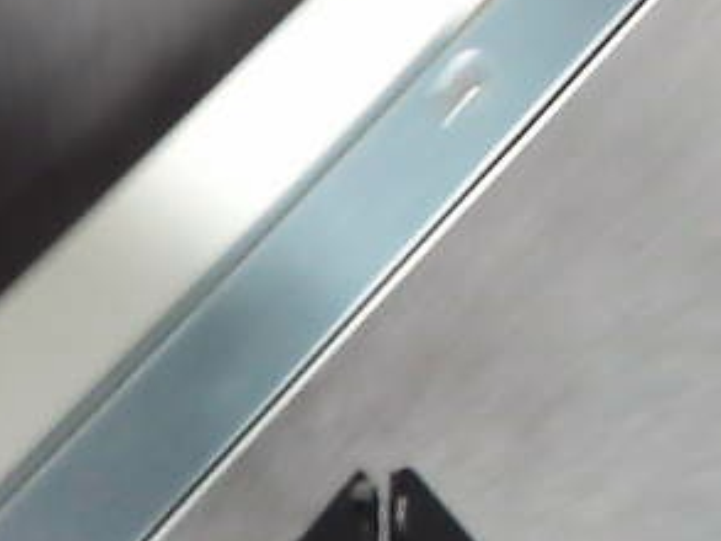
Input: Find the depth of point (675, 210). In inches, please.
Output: 9.1 in
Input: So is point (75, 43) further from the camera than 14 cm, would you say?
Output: Yes
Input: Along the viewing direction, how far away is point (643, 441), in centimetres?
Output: 22.3 cm
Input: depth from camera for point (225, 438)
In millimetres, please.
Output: 165 mm
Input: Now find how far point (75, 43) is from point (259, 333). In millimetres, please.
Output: 77 mm
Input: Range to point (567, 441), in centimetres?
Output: 21.9 cm
